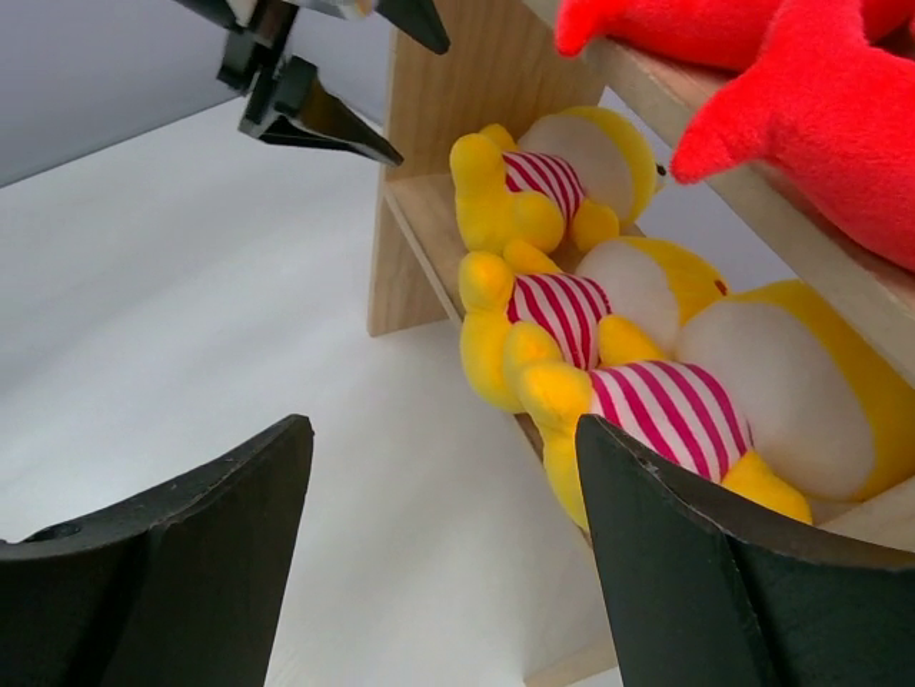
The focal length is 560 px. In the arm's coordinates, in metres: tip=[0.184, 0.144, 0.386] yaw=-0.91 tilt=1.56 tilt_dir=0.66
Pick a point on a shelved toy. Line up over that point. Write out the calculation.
Shelved toy: at (719, 35)
Where the gripper would land: (363, 672)
Error right in the picture ≈ 0.081 m
Error up in the picture ≈ 0.119 m
Picture right, in the arm's axes = (cos(yaw), sin(yaw)) = (cos(-0.91), sin(-0.91)) = (0.614, -0.790)
Picture up, in the arm's axes = (-sin(yaw), cos(yaw)) = (0.790, 0.614)
Move = error right × picture right + error up × picture up = 0.081 × (0.614, -0.790) + 0.119 × (0.790, 0.614) = (0.144, 0.009) m
Target = tip + move = (0.184, 0.144) + (0.144, 0.009) = (0.328, 0.153) m
Distance to move = √(0.144² + 0.009²) = 0.144 m
Lined up already (within 0.02 m)? 0.144 ≥ 0.02, so no
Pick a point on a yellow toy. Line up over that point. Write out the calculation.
Yellow toy: at (634, 289)
Where the gripper would land: (363, 672)
Error right in the picture ≈ 0.127 m
Error up in the picture ≈ 0.156 m
Picture right, in the arm's axes = (cos(yaw), sin(yaw)) = (cos(-0.91), sin(-0.91)) = (0.614, -0.790)
Picture up, in the arm's axes = (-sin(yaw), cos(yaw)) = (0.790, 0.614)
Move = error right × picture right + error up × picture up = 0.127 × (0.614, -0.790) + 0.156 × (0.790, 0.614) = (0.201, -0.005) m
Target = tip + move = (0.184, 0.144) + (0.201, -0.005) = (0.385, 0.139) m
Distance to move = √(0.201² + (-0.005)²) = 0.201 m
Lined up already (within 0.02 m)? 0.201 ≥ 0.02, so no
